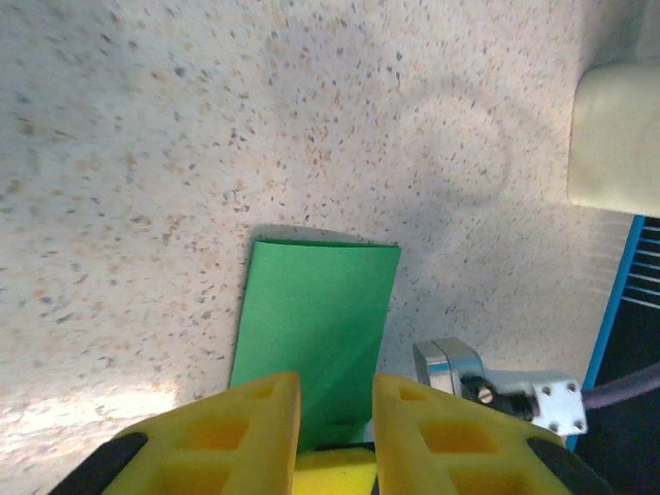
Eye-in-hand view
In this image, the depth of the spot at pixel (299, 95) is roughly 0.165 m.
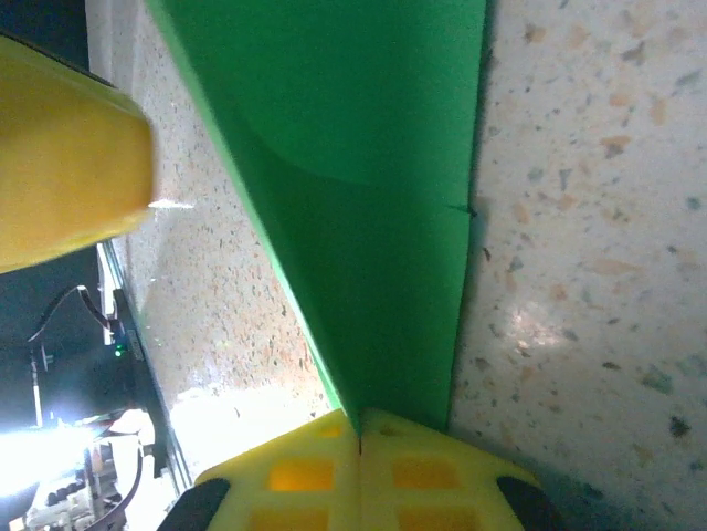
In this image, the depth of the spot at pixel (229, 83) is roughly 0.067 m.
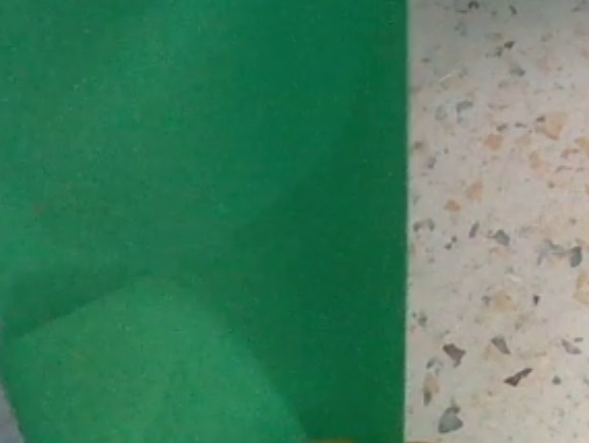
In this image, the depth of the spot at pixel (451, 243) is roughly 0.127 m.
